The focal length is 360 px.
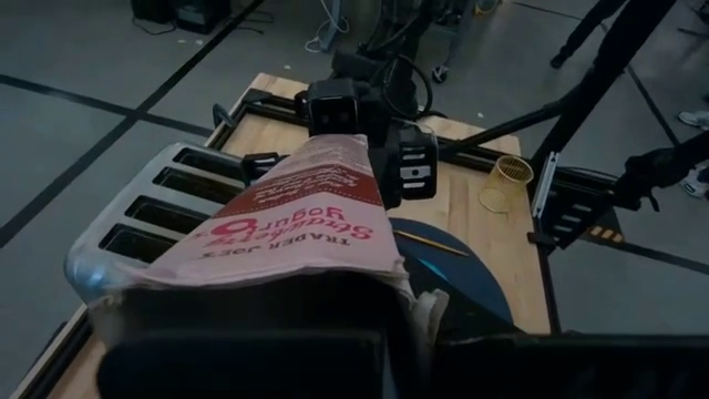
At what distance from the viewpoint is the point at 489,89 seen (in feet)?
9.56

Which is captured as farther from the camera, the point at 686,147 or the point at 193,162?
the point at 686,147

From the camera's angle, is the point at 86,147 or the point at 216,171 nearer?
the point at 216,171

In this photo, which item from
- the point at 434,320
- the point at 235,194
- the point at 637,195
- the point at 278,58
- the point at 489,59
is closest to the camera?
the point at 434,320

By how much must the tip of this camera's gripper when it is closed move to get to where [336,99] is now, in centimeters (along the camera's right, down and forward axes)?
(-2.8, -11.1, 21.0)

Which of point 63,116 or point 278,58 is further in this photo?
point 278,58

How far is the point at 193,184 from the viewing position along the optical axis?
0.50m

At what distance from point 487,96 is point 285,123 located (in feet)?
7.79

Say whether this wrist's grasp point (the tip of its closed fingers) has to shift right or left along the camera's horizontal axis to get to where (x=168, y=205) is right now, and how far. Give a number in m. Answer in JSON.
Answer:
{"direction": "left", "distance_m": 0.255}

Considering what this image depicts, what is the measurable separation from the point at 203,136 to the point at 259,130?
4.315 ft

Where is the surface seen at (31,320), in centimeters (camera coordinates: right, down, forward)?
(-114.2, 41.3, 124.8)

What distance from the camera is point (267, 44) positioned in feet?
9.19

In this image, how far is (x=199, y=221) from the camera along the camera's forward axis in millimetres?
464

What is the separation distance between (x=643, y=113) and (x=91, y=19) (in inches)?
176.36

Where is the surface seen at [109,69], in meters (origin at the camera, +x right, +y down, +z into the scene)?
(-1.591, -0.859, 2.281)

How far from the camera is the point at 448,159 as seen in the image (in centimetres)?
90.4

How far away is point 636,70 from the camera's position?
3.61 metres

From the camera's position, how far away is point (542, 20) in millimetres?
4172

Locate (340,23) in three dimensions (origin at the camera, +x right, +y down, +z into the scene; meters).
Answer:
(-0.142, -1.577, 3.143)

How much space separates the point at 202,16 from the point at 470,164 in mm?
2679

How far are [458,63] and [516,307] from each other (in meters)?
2.89

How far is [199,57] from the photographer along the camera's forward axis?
253.7 cm

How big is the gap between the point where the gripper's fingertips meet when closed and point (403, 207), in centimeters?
67.8

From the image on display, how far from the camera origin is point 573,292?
176.0 centimetres

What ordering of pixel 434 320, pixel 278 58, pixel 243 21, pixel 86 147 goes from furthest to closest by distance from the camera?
1. pixel 243 21
2. pixel 278 58
3. pixel 86 147
4. pixel 434 320

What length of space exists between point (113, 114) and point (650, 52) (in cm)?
521.4

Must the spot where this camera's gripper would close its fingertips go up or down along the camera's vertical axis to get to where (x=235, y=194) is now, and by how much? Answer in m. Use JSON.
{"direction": "up", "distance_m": 0.031}
